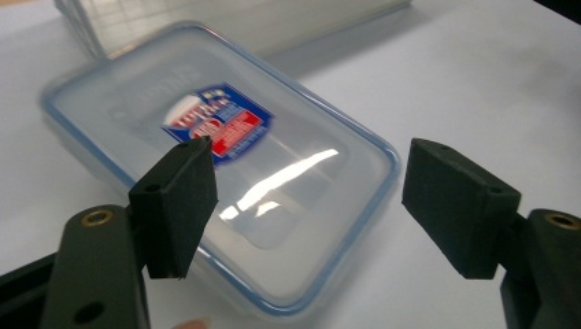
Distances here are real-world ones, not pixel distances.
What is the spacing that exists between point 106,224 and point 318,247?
0.321ft

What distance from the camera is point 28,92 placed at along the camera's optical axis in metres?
0.25

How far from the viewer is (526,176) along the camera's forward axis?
27.8 cm

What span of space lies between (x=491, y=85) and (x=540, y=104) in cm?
5.9

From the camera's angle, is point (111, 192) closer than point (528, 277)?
No

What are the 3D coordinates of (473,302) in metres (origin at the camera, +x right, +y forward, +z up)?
(0.127, 0.205, -0.096)

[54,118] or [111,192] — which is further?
[111,192]

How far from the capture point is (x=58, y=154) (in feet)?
0.73

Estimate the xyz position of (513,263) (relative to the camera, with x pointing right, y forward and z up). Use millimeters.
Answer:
(53, 71, -24)

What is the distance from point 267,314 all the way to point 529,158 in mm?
306

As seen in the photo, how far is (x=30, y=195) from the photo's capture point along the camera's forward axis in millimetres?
202

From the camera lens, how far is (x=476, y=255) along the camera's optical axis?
78 millimetres

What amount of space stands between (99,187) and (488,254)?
0.23 m

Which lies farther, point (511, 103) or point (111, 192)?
point (511, 103)

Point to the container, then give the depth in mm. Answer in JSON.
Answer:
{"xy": [274, 137], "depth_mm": 172}

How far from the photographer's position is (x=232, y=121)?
0.17 m

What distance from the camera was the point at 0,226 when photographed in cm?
19.0

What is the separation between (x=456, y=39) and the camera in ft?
1.27
